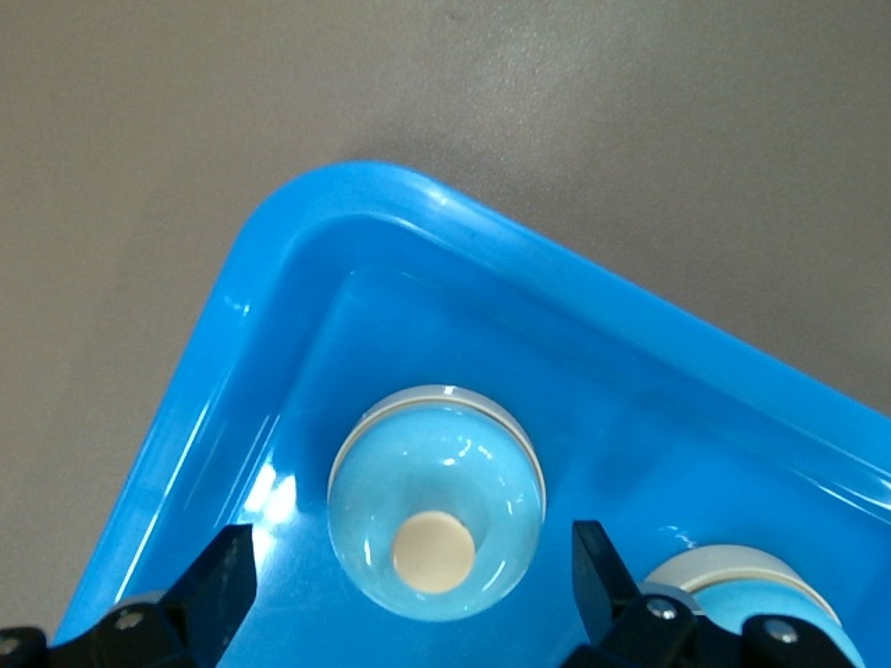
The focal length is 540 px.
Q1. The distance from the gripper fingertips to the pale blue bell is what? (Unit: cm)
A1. It's 3.4cm.

